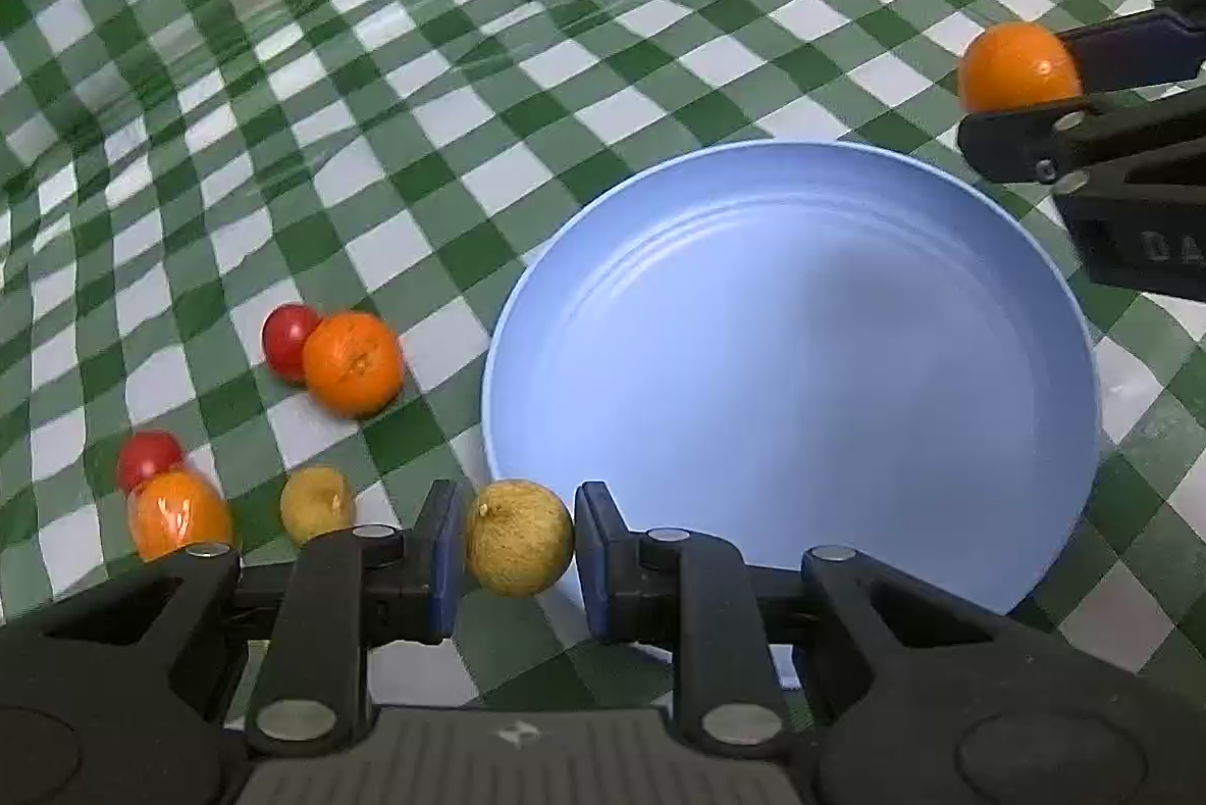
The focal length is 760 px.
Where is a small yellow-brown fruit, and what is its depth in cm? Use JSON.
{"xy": [519, 537], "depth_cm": 14.1}
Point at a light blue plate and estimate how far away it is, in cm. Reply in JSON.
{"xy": [789, 349], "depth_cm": 24.9}
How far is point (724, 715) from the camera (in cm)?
6.1
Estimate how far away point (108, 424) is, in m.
0.306
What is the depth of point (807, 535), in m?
0.208
